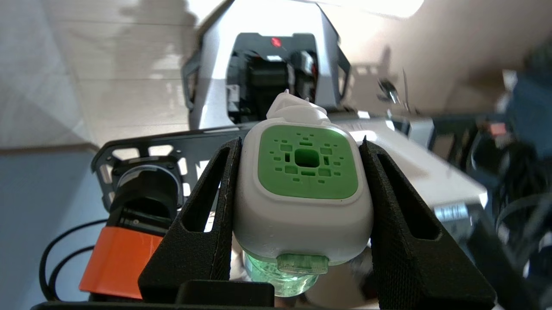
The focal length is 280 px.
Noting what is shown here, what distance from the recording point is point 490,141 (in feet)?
1.76

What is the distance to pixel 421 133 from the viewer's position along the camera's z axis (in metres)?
0.53

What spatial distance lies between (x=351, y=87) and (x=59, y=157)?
4.122ft

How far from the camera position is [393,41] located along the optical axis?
3.798 feet

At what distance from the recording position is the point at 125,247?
31.6 cm

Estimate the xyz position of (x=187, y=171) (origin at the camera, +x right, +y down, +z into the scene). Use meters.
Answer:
(-0.141, 0.021, 0.455)

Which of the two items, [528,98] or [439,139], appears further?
[528,98]

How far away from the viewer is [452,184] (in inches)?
13.00

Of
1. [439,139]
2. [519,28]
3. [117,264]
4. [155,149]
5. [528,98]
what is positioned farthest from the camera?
[519,28]

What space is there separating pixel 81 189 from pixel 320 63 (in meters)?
0.99

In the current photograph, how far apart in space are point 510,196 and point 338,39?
0.67 metres

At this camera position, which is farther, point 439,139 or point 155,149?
point 439,139

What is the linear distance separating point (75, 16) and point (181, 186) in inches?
33.11

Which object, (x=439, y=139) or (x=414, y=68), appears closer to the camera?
(x=439, y=139)

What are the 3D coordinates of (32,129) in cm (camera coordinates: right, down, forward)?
(-93.1, -11.1, 107.8)

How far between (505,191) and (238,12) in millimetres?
781

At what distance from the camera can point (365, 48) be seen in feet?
3.79

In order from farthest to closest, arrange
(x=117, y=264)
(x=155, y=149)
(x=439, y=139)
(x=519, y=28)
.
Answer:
(x=519, y=28)
(x=439, y=139)
(x=155, y=149)
(x=117, y=264)

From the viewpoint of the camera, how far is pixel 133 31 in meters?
0.95

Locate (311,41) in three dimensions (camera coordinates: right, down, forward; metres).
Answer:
(0.119, -0.384, 0.922)

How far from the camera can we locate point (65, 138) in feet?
3.73

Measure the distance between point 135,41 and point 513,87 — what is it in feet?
4.52

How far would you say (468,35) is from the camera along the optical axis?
1206 mm
